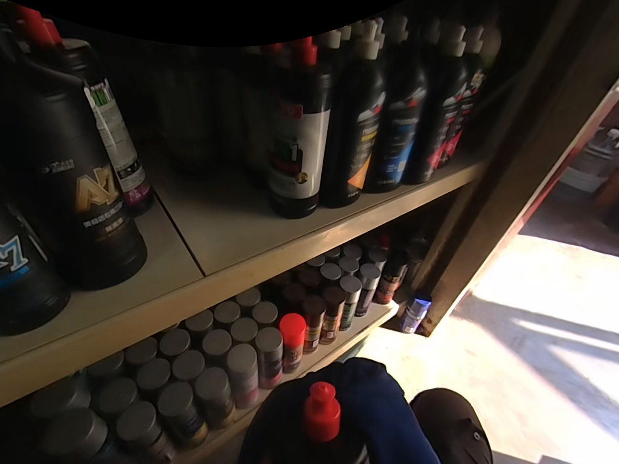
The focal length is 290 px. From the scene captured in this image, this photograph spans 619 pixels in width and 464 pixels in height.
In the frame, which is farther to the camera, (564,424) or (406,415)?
(564,424)

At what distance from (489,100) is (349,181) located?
1.451ft

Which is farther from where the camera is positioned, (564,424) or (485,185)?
(564,424)

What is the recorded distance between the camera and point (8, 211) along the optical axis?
239mm

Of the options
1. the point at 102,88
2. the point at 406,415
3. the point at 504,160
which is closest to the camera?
the point at 406,415

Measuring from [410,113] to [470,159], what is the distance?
0.368m

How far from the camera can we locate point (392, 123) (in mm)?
451

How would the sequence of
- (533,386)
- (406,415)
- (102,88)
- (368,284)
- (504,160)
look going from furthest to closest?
(533,386) > (368,284) > (504,160) > (102,88) > (406,415)

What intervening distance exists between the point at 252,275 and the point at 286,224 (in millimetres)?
101

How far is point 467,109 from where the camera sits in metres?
0.549

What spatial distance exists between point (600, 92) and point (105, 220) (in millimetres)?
809

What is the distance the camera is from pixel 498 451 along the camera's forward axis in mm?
868

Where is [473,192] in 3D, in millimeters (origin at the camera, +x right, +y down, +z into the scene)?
(436, -105, 758)

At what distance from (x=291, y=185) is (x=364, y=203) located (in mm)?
151

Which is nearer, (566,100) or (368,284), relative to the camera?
(566,100)

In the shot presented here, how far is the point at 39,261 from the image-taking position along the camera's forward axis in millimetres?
269

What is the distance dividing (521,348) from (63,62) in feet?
4.777

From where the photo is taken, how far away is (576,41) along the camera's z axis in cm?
52.9

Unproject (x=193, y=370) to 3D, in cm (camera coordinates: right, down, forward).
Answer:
(-24.2, 28.8, 59.2)

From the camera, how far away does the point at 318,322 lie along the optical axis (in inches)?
30.08

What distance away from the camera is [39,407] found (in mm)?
439

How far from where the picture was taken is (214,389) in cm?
57.3

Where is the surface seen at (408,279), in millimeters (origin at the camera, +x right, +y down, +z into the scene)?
(350, 166, 1003)
